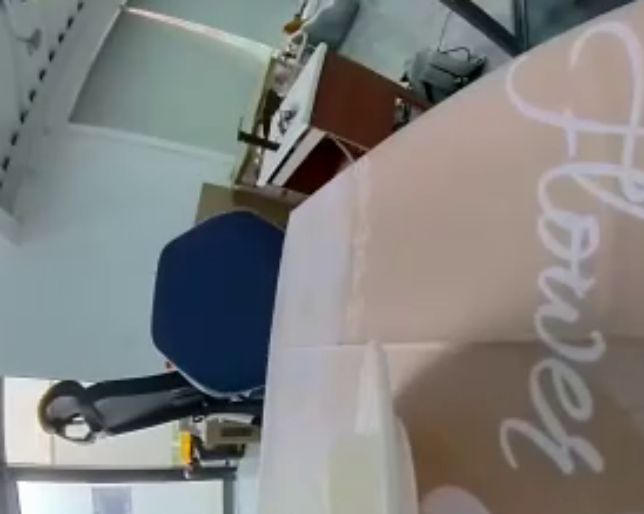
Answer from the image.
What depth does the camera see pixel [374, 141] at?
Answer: about 1.38 m
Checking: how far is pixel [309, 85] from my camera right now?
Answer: about 1.37 m
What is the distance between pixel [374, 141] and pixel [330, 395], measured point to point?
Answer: about 1.29 m
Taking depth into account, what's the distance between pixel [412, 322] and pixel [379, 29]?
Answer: about 3.53 m
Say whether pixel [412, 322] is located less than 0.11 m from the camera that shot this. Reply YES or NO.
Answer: NO
